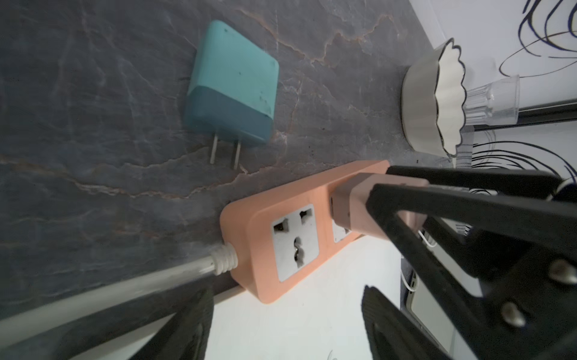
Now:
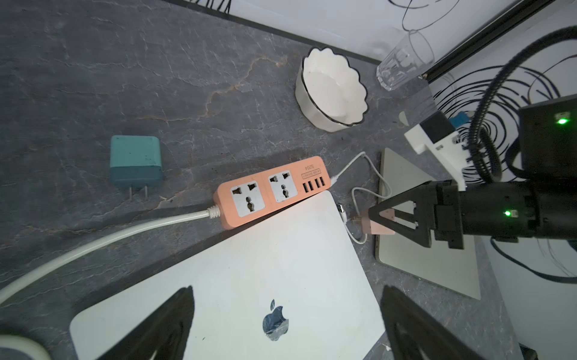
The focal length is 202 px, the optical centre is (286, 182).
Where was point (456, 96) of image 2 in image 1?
[490, 156]
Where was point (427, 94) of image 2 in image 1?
[470, 143]
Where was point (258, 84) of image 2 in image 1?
[378, 50]
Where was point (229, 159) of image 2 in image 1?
[329, 141]
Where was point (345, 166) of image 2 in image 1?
hidden
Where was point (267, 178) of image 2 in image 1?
hidden
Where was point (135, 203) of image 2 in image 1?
[203, 164]
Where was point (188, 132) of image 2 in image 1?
[297, 76]
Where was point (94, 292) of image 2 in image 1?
[97, 317]
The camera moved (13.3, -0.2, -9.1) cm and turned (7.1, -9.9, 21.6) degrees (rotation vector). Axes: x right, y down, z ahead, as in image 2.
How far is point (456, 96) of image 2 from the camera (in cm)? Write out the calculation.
In image 1: (490, 156)
Lens distortion: small
Corrected for the turn = (490, 156) rotated by (-7.1, 9.9, -21.6) degrees = (540, 85)
Parallax in x = 540 - 456 = 84 px
Pixels from centre = 540 - 286 = 254 px
Depth = (focal length * move right - pixels from centre * move ahead) / parallax = (202 * 13.3 - 254 * (-9.1)) / 84 = (2686.6 - (-2311.4)) / 84 = 4998 / 84 = 59.5 cm
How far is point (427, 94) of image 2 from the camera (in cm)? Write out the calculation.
In image 1: (470, 143)
Lens distortion: small, but non-square pixels can throw off triangulation
Depth by eye ~ 57.9 cm
